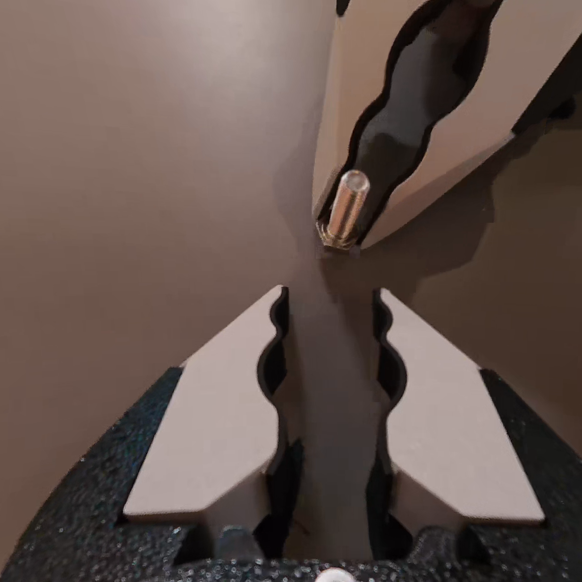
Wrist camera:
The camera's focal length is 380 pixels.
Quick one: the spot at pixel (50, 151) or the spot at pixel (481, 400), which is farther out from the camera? the spot at pixel (50, 151)
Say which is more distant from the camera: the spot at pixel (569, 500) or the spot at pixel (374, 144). the spot at pixel (374, 144)
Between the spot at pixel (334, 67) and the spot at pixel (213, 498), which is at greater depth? the spot at pixel (334, 67)
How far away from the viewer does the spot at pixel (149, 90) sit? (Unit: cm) roughly 19.9 cm
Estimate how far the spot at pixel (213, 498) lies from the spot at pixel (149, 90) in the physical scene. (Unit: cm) roughly 19.3 cm
